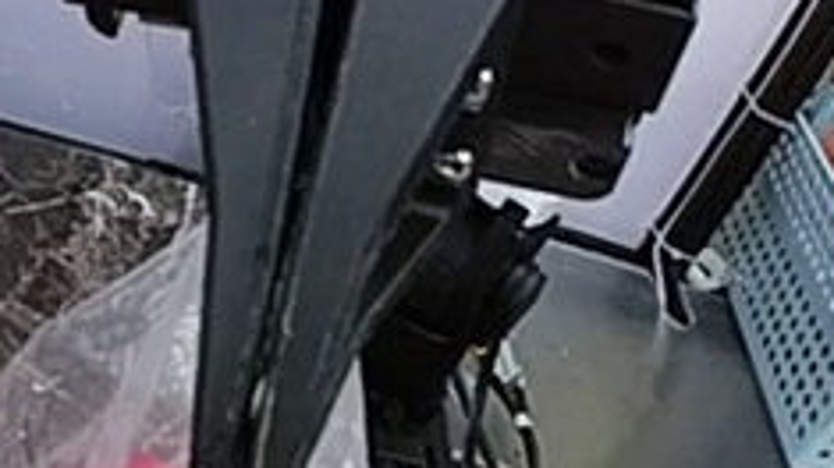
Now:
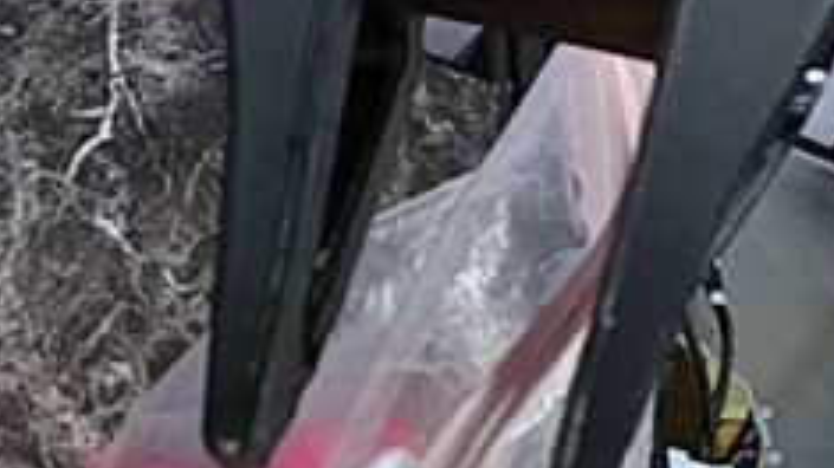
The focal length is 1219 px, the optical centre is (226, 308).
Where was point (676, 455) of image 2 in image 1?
out of view
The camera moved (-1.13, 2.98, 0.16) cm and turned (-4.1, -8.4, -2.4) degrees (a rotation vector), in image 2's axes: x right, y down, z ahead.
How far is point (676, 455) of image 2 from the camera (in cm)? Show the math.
Same point in image 1: out of view, so can't triangulate
Estimated depth ≈ 56.0 cm
